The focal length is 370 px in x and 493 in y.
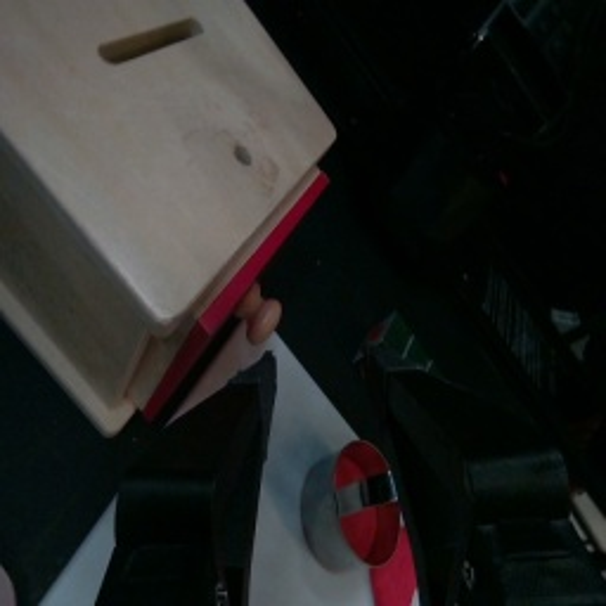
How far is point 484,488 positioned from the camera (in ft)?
0.230

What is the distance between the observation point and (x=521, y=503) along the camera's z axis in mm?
70

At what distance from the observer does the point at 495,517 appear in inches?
2.76

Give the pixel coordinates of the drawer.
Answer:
(143, 190)

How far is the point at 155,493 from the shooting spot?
7.1cm

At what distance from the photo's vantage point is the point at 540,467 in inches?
2.80

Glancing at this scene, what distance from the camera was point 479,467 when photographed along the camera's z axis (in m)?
0.071
